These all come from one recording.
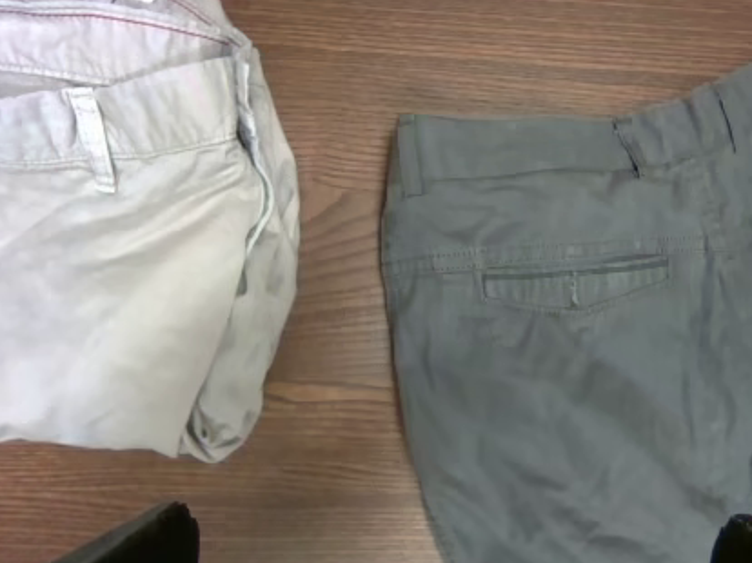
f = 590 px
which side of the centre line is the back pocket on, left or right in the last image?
Right
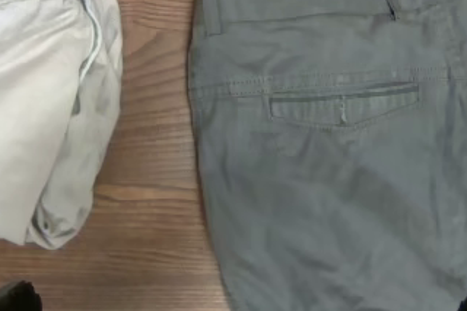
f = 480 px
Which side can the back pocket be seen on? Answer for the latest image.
Right
